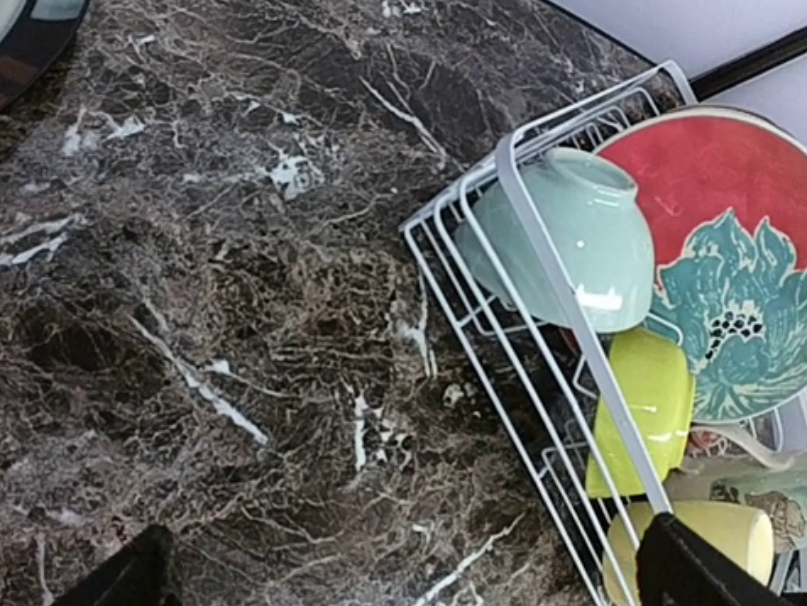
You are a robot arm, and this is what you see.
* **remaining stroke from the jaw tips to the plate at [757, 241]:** 23 cm
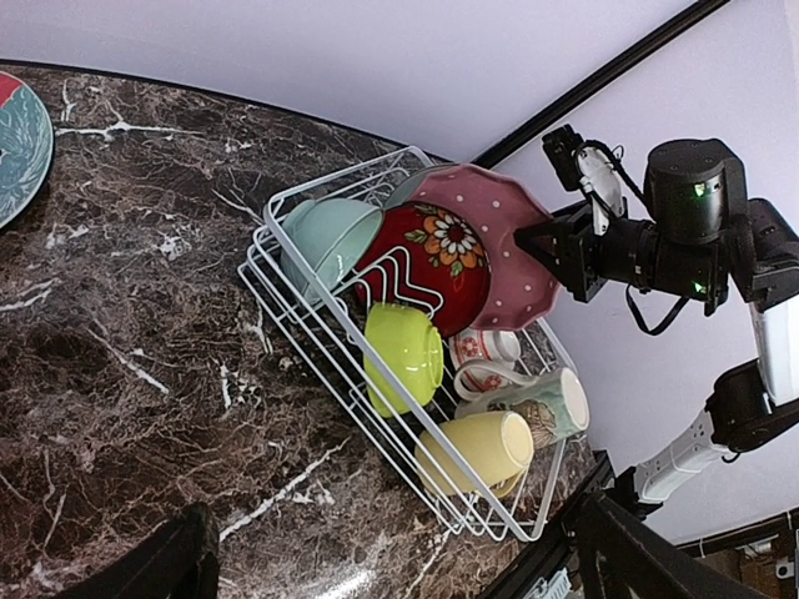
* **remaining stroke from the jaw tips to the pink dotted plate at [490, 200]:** 36 cm
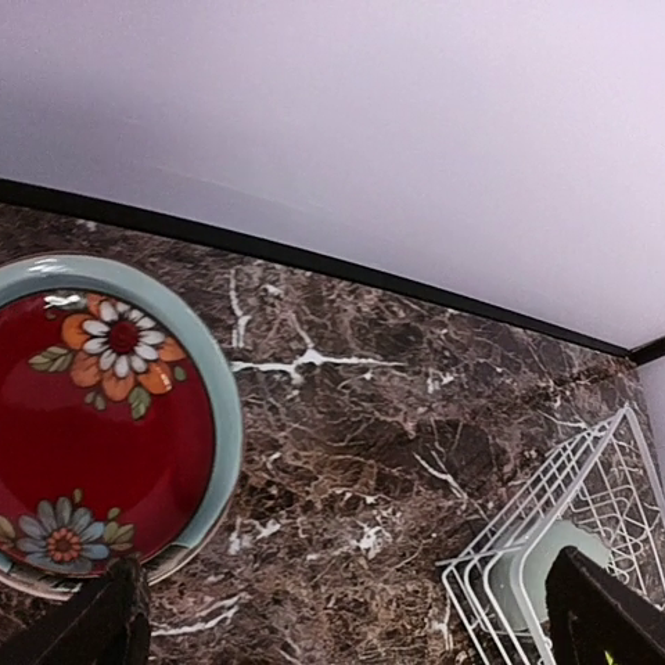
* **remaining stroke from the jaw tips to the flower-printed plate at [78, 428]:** 13 cm
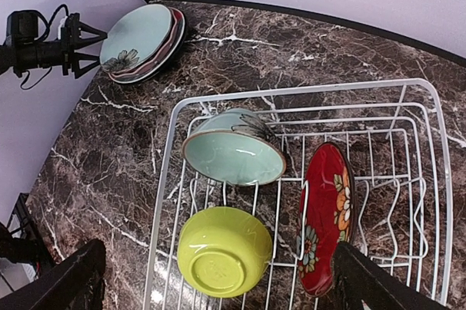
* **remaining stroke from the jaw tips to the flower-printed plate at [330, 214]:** 11 cm
